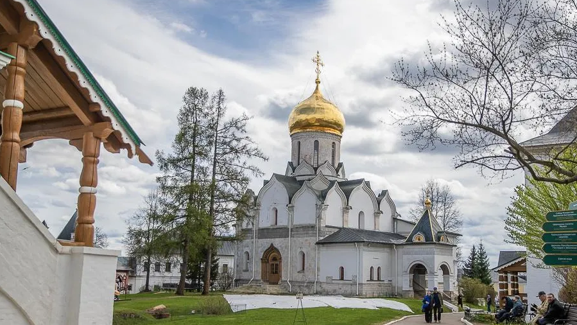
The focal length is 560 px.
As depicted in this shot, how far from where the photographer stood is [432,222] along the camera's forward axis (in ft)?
127

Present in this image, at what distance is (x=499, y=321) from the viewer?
18270 millimetres

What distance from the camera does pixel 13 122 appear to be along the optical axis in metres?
6.98

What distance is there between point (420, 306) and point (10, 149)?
27.2m

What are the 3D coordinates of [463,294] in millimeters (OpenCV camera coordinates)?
(11625, 8784, 36893)

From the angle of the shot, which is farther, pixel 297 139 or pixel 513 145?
pixel 297 139

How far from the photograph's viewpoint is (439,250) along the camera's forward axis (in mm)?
37273

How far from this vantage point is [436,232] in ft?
126

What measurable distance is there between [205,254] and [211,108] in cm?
1026

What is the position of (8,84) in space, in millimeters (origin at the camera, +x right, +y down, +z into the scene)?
(-3473, -965, 7023)

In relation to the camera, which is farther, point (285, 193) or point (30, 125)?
point (285, 193)

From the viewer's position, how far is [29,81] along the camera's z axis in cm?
824

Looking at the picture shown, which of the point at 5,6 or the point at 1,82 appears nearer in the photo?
the point at 5,6

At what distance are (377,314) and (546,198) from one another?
1116cm

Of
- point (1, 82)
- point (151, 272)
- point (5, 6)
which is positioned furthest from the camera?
point (151, 272)

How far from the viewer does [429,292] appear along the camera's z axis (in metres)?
22.7

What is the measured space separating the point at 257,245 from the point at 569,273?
2965cm

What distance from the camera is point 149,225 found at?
33785 mm

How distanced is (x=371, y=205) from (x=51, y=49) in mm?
37030

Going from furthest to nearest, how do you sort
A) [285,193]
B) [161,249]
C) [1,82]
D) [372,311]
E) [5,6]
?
[285,193]
[161,249]
[372,311]
[1,82]
[5,6]

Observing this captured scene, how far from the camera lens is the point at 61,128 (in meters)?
8.75

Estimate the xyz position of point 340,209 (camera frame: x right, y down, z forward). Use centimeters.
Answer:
(381, 346, 4089)

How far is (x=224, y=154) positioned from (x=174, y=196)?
4143 millimetres
